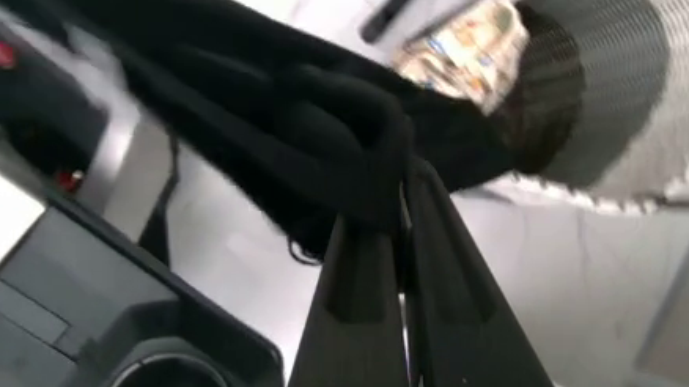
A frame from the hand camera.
Where along the depth axis is pixel (551, 147), counting from the camera, in centimeters? Digits only.
93.0

Where along the depth axis is pixel (96, 340), counting from the camera, in centimeters? Digits only.
36.6

So how far away from us is pixel (238, 280) in this picture, in centimeters? Digits only.
89.6

Verify: pixel (255, 351) has smaller depth from the camera than pixel (574, 225). (Y/N)
Y.

How far off is pixel (593, 73) from whoever took this picture, in centimeters? Digits only.
91.2

30 cm: is pixel (675, 21) farther than that from the camera? (Y/N)
Y.

